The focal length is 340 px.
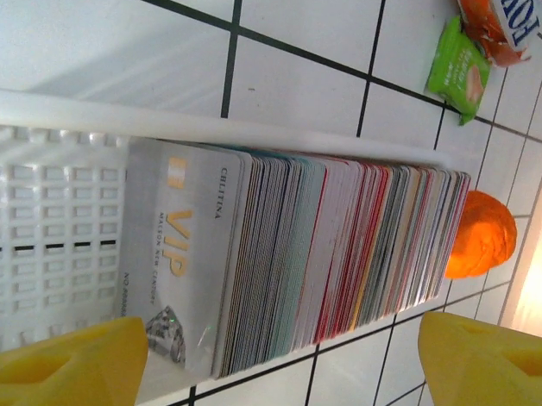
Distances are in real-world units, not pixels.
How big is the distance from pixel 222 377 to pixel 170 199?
69mm

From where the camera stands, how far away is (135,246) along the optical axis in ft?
0.46

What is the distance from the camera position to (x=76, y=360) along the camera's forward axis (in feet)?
0.22

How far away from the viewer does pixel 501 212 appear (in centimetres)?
26.1

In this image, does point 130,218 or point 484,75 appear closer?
point 130,218

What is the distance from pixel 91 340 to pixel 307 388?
22.2 cm

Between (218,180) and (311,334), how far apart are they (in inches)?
3.25

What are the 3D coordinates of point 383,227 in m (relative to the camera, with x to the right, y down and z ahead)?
(0.055, 0.012, 0.166)

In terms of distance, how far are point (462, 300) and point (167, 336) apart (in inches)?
15.07

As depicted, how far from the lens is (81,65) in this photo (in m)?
0.12

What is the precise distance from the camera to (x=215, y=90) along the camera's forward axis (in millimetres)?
158

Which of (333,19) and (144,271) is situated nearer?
(144,271)

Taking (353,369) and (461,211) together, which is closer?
(461,211)

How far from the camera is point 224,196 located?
11.6 cm

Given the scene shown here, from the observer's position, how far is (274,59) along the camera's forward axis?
17.3cm

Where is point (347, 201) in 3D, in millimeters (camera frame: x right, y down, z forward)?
(33, -1, 145)

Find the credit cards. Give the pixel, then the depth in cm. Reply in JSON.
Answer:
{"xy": [342, 246], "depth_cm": 15.0}

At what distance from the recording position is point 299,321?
14.4cm
